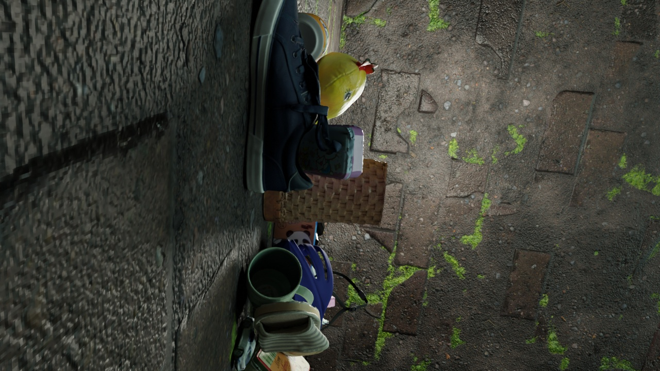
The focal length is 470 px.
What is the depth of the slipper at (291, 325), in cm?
78.7
